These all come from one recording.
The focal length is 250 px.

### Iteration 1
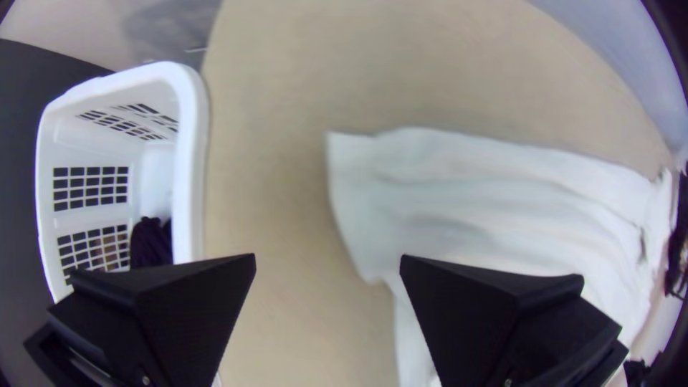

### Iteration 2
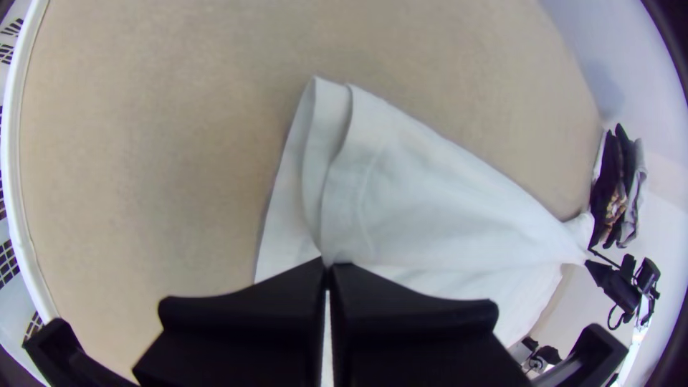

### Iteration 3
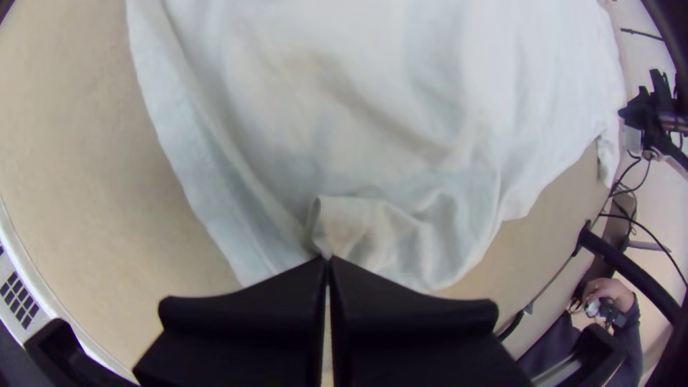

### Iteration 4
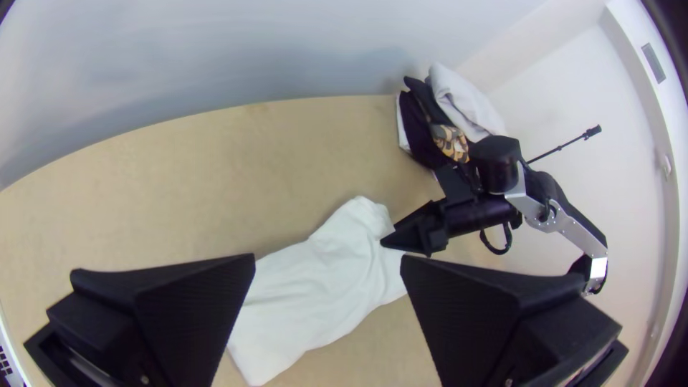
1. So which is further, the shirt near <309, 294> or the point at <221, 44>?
the point at <221, 44>
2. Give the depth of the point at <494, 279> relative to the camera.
~5.6 cm
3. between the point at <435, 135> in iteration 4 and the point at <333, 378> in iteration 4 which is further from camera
the point at <435, 135> in iteration 4
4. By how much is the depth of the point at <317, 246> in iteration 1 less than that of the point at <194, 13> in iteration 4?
11.0 cm
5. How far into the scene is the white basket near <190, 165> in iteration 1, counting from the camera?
~14.4 cm
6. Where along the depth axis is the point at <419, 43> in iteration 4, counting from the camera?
~61.2 cm
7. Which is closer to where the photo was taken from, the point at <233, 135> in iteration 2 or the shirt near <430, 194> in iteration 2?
the point at <233, 135> in iteration 2
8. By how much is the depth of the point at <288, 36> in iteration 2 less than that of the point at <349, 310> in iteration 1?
4.6 cm
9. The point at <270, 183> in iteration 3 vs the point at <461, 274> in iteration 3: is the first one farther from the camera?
no
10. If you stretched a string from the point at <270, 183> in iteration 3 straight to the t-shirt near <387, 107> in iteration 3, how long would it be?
~6.3 cm
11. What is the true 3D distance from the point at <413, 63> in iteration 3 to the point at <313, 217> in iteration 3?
~8.8 cm
